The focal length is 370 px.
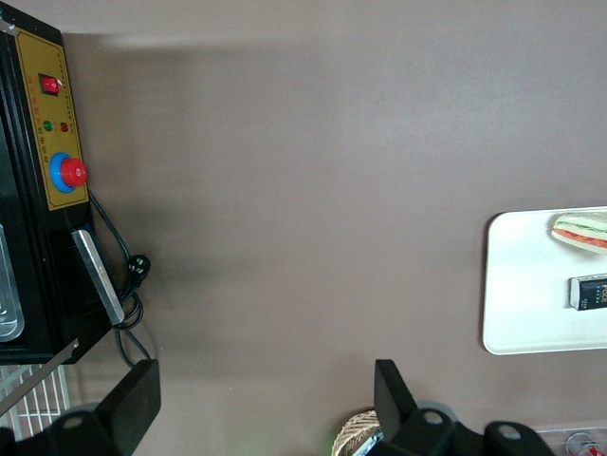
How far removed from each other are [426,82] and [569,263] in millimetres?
395

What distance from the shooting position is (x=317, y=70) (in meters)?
0.557

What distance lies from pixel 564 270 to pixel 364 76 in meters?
0.473

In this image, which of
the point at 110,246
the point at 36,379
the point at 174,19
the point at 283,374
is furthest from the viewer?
the point at 283,374

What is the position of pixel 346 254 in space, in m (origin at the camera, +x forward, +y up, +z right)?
(0.619, -0.035, 0.068)

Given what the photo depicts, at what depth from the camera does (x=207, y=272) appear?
622mm

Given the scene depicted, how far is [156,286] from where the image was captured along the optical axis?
626 millimetres

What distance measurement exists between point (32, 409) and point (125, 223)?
387 mm

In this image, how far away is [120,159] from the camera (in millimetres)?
579

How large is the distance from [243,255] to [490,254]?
1.367ft

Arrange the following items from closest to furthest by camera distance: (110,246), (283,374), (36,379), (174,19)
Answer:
1. (36,379)
2. (174,19)
3. (110,246)
4. (283,374)

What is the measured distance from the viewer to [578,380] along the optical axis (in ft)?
2.225

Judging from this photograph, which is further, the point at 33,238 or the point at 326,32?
the point at 326,32

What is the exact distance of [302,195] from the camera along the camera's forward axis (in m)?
0.596

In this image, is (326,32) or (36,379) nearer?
(36,379)

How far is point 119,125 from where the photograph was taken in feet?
1.864

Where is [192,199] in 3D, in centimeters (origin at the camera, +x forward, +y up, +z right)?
(59.4, 5.3, -18.4)

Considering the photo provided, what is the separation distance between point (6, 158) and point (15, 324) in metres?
0.213

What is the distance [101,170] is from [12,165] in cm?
14.4

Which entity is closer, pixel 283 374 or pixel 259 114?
pixel 259 114

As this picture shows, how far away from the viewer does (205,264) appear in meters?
0.619

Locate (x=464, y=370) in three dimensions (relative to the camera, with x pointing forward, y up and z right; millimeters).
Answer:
(671, -253, 290)

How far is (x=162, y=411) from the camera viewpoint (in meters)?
0.677
